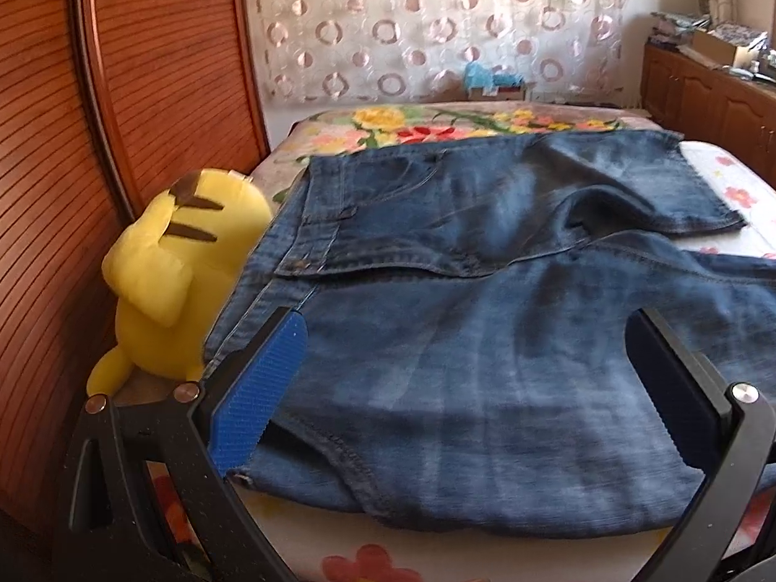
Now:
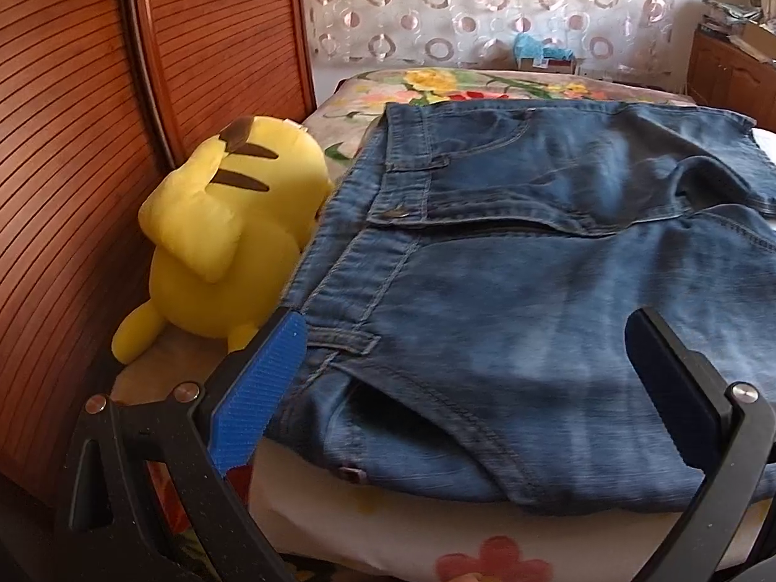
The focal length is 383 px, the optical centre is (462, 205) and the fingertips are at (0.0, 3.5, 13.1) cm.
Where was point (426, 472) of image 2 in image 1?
[299, 483]
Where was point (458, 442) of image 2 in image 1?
[328, 461]
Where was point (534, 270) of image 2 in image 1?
[411, 312]
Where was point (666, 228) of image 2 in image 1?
[550, 262]
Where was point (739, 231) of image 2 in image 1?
[635, 258]
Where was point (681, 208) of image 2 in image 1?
[572, 240]
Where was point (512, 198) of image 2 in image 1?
[399, 245]
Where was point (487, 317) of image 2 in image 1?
[360, 356]
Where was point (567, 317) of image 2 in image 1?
[428, 355]
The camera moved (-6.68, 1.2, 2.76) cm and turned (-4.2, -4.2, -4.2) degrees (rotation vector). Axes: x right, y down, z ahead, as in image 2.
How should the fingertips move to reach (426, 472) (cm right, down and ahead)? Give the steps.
In image 1: (299, 483)
Lens distortion: too large to triangulate
Depth by eye ≈ 13.6 cm
Right of the camera ≈ -1.6 cm
Down from the camera ≈ 11.6 cm
From the fingertips = (right, down, depth) − fingertips = (-1.6, 11.6, 13.6) − (0.0, 3.5, 13.1) = (-1.6, 8.1, 0.5) cm
Between the fingers? no
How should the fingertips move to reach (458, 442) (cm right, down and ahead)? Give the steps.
In image 1: (328, 461)
Lens distortion: too large to triangulate
Depth by eye ≈ 14.6 cm
Right of the camera ≈ -0.2 cm
Down from the camera ≈ 10.5 cm
From the fingertips = (right, down, depth) − fingertips = (-0.2, 10.5, 14.6) − (0.0, 3.5, 13.1) = (-0.2, 7.0, 1.5) cm
Between the fingers? no
